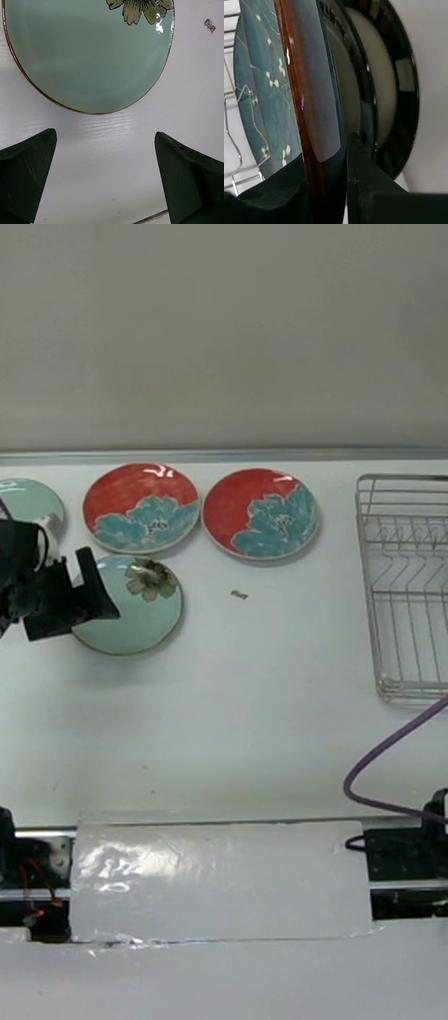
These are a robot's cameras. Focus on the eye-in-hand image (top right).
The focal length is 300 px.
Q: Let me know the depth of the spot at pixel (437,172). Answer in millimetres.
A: 369 millimetres.
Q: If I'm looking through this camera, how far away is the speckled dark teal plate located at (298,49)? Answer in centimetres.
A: 9.0 centimetres.
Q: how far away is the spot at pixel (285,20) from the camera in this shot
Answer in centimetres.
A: 8.9 centimetres.
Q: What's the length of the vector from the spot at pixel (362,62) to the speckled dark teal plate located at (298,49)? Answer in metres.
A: 0.129 metres.
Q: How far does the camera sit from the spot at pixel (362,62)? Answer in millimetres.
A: 214 millimetres.
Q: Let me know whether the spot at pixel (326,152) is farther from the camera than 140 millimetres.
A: No.
